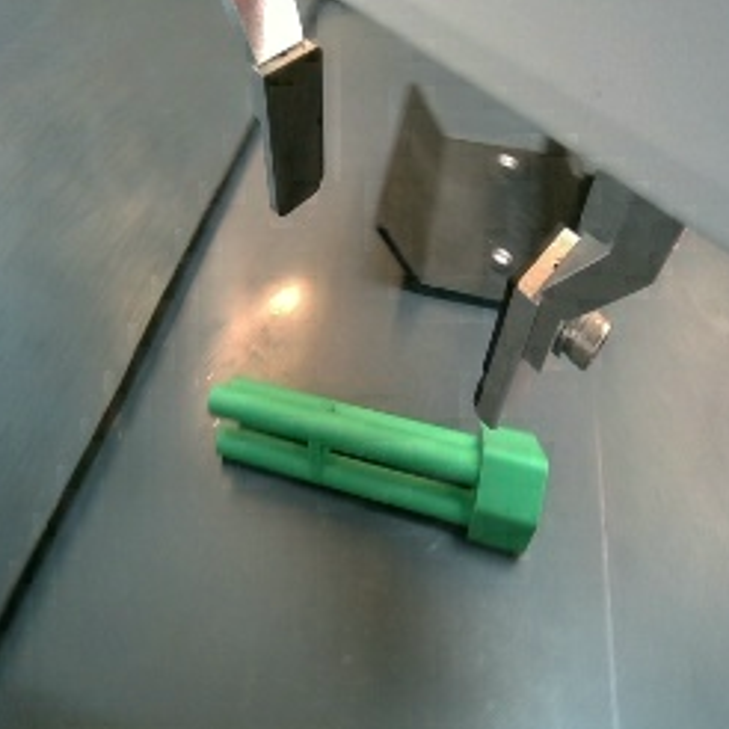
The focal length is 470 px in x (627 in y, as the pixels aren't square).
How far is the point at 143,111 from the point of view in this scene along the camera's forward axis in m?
0.292

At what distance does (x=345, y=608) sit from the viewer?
0.652ft

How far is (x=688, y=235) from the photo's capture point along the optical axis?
31.0 centimetres

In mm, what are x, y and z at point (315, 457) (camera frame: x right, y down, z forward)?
(-22, 32, 212)

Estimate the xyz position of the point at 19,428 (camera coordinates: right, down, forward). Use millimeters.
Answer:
(-158, 22, 207)

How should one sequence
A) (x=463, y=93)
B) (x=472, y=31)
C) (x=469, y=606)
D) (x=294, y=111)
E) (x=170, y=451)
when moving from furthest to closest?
(x=463, y=93), (x=170, y=451), (x=469, y=606), (x=294, y=111), (x=472, y=31)

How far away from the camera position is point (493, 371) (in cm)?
12.5

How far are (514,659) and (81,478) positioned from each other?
8.35 inches

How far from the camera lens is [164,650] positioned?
19.0 centimetres

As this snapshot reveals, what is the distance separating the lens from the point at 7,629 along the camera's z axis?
0.193 metres

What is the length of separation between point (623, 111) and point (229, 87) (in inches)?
13.63

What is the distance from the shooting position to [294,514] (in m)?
0.219

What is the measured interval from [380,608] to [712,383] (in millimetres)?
203

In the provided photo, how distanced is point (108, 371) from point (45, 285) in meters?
0.043

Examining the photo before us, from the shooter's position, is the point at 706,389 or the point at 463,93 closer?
the point at 706,389

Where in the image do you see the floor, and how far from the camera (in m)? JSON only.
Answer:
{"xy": [283, 297], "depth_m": 0.284}

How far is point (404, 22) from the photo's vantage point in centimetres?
7.7

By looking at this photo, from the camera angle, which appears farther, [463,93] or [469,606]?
[463,93]
